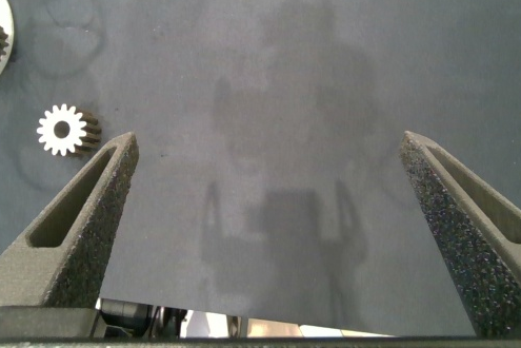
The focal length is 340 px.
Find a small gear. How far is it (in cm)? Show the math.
Position in the image: (69, 131)
Edge pixels: (68, 108), (68, 153)
Span in pixels = 153 - 108 = 45 px
Actual span ≈ 3.6 cm
Depth = focal length * actual span / span in pixels = 340 * 3.6 / 45 = 27.2 cm
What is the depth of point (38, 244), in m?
0.081
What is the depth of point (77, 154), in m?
0.290
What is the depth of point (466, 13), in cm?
27.4
